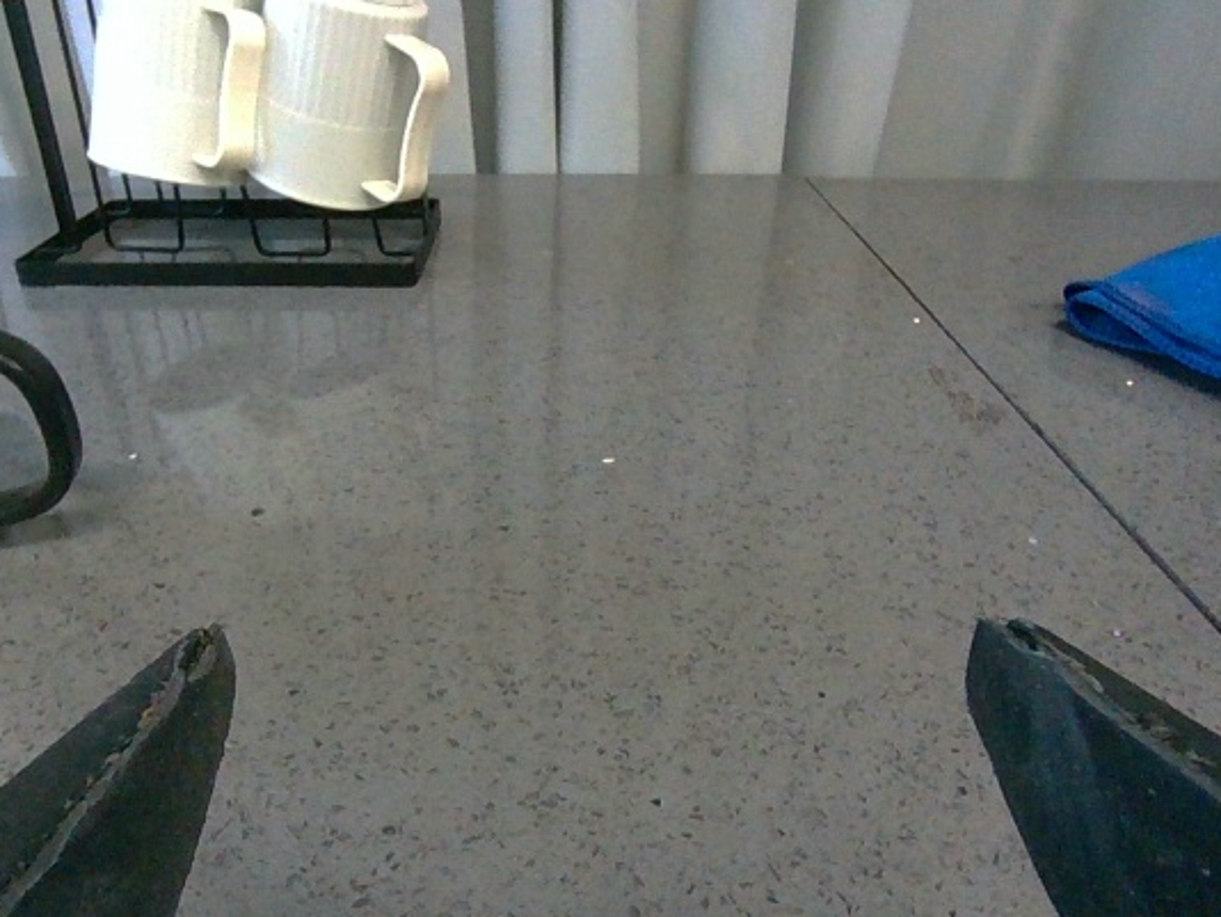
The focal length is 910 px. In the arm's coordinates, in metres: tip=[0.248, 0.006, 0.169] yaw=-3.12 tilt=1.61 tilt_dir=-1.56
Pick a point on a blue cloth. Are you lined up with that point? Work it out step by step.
Blue cloth: pixel (1162, 305)
Going straight down, the gripper lands: below the image
Gap right in the image ≈ 0.283 m
Gap up in the image ≈ 0.300 m
Image right, in the arm's axes = (cos(yaw), sin(yaw)) = (cos(-3.12), sin(-3.12)) = (-1.000, -0.022)
Image up, in the arm's axes = (-sin(yaw), cos(yaw)) = (0.022, -1.000)
Move = gap right × image right + gap up × image up = 0.283 × (-1.000, -0.022) + 0.300 × (0.022, -1.000) = (-0.276, -0.306) m
Goal = tip + move = (0.248, 0.006) + (-0.276, -0.306) = (-0.028, -0.300) m
Length of the move = √((-0.276)² + (-0.306)²) = 0.412 m
Lined up (within 0.02 m)? 0.412 ≥ 0.02, so no
